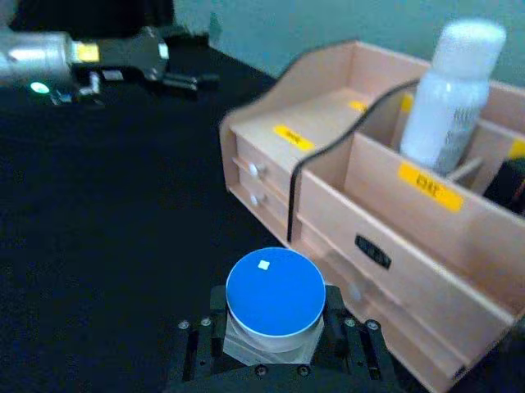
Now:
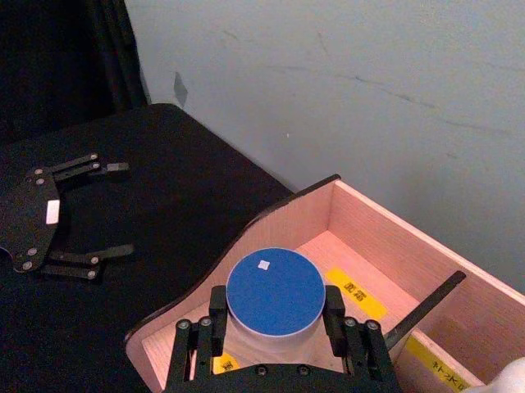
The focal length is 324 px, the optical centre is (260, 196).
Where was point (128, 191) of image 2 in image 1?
hidden
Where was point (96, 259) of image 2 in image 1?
[196, 79]
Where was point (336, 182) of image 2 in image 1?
[356, 44]
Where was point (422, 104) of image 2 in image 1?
out of view
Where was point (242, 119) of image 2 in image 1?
[273, 43]
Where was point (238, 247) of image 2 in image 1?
[292, 72]
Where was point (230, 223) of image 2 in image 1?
hidden
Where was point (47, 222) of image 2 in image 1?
[162, 56]
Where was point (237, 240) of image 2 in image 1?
[292, 66]
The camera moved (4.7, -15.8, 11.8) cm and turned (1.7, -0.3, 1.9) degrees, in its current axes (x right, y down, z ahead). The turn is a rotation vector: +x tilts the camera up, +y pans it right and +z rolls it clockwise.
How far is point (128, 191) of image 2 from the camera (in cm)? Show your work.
In image 1: hidden, so can't triangulate
Depth by eye: about 48.1 cm
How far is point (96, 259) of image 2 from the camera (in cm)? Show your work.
In image 1: (196, 79)
Lens distortion: small
Without the rotation = (196, 79) rotated by (-1.7, 0.3, -1.9) degrees = (195, 92)
Disparity in y = 92 - 259 = -167 px
Pixels from centre = 92 - 196 = -104 px
Depth = (focal length * move down - pixels from centre * move ahead) / disparity = (324 * (-15.8) - (-104) * 11.8) / (-167) = (-5119.2 - (-1227.2)) / (-167) = -3892 / (-167) = 23.3 cm
